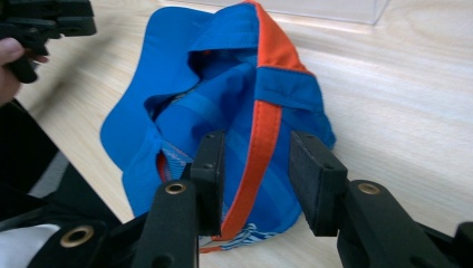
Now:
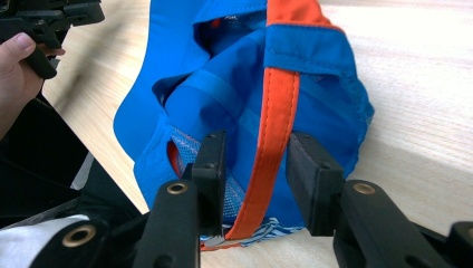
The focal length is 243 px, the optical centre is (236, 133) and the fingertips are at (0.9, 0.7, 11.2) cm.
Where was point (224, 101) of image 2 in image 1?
[213, 121]
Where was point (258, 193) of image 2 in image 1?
[243, 201]
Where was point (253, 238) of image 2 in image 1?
[233, 242]
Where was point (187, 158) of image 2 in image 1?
[176, 169]
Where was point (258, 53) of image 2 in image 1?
[244, 82]
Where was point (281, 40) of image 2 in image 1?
[269, 80]
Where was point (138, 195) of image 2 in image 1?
[120, 205]
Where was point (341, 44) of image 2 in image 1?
[313, 86]
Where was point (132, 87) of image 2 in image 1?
[120, 100]
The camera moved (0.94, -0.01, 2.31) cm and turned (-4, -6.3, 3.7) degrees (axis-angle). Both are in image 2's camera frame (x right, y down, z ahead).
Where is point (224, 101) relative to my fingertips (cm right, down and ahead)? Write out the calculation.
In image 1: (213, 121)
Lens distortion: small
Corrected for the turn = (213, 121) rotated by (4, 6.3, -3.7) degrees = (238, 105)
Disparity in x = 238 − 224 = 14 px
Pixels from centre = 238 − 236 = 2 px
Depth = (focal length × move right − pixels from centre × move ahead) / disparity = (243 × 0.94 − 2 × 2.31) / 14 = (228.42 − 4.62) / 14 = 223.8 / 14 = 16.0 cm
Right of the camera = (x − centre x) × depth / focal length = (224 − 236) × 16.0 / 243 = -0.8 cm
Down from the camera = (y − centre y) × depth / focal length = (101 − 133) × 16.0 / 243 = -2.1 cm
Offset = (right, down, depth) − fingertips = (-0.8, -2.1, 16.0) − (0.9, 0.7, 11.2) = (-1.7, -2.8, 4.8) cm
Would the fingertips close on that exact spot? no
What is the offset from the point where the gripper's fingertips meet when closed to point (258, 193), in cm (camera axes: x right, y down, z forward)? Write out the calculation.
In image 1: (243, 201)
Lens distortion: small
Corrected for the turn = (243, 201) rotated by (4, 6.3, -3.7) degrees = (273, 182)
Disparity in x = 273 − 258 = 15 px
Pixels from centre = 273 − 236 = 37 px
Depth = (focal length × move right − pixels from centre × move ahead) / disparity = (243 × 0.94 − 37 × 2.31) / 15 = (228.42 − 85.47) / 15 = 142.95 / 15 = 9.5 cm
Right of the camera = (x − centre x) × depth / focal length = (258 − 236) × 9.5 / 243 = 0.9 cm
Down from the camera = (y − centre y) × depth / focal length = (193 − 133) × 9.5 / 243 = 2.3 cm
Offset = (right, down, depth) − fingertips = (0.9, 2.3, 9.5) − (0.9, 0.7, 11.2) = (0.0, 1.6, -1.7) cm
Would the fingertips close on that exact spot? maybe
